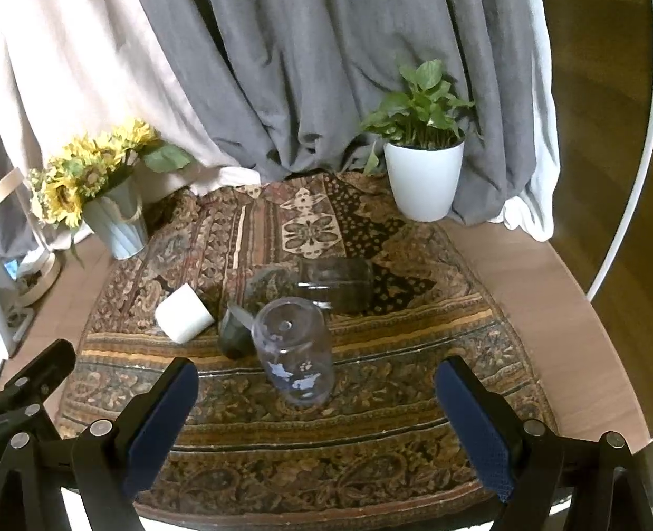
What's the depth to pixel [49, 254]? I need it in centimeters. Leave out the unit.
60.9
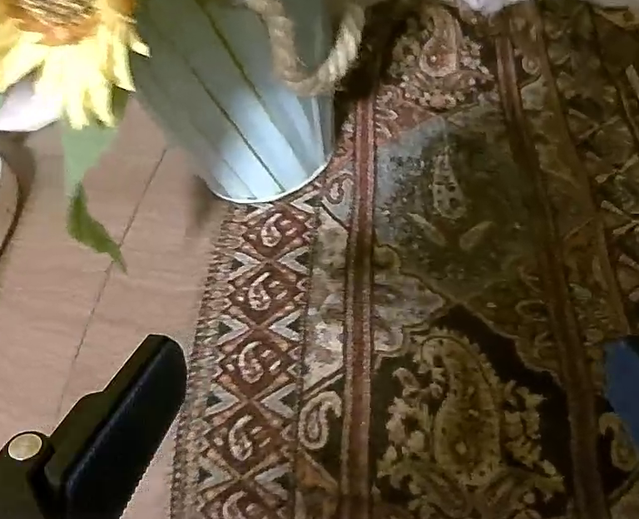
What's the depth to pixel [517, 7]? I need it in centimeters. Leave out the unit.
35.3
